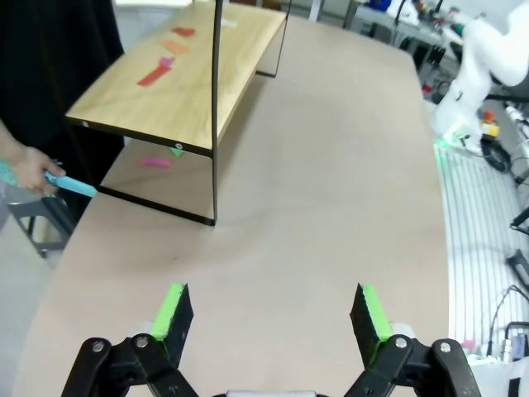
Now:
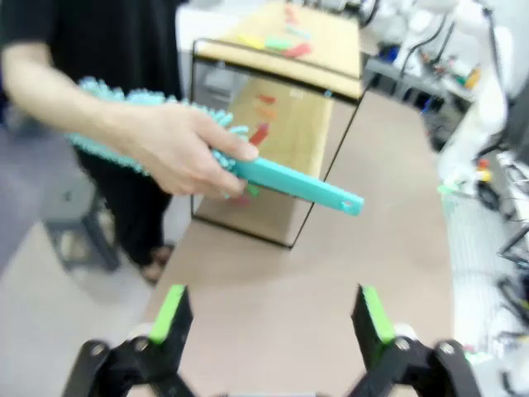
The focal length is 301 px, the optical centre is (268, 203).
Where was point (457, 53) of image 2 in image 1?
[459, 5]
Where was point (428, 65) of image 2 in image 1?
[427, 15]
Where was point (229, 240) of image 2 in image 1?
[137, 216]
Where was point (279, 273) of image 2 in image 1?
[195, 258]
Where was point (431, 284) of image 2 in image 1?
[417, 270]
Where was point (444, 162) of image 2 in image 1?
[443, 113]
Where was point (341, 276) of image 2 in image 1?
[282, 262]
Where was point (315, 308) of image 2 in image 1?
[240, 307]
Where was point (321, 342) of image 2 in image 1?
[245, 355]
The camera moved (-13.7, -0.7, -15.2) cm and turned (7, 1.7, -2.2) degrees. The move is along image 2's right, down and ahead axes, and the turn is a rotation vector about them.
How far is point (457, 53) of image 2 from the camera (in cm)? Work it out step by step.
Match in image 1: (459, 5)
Lens distortion: too large to triangulate
Depth by eye ≈ 256.3 cm
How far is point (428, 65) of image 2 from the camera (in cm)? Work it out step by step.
Match in image 1: (427, 15)
Lens distortion: too large to triangulate
Depth by eye ≈ 199.8 cm
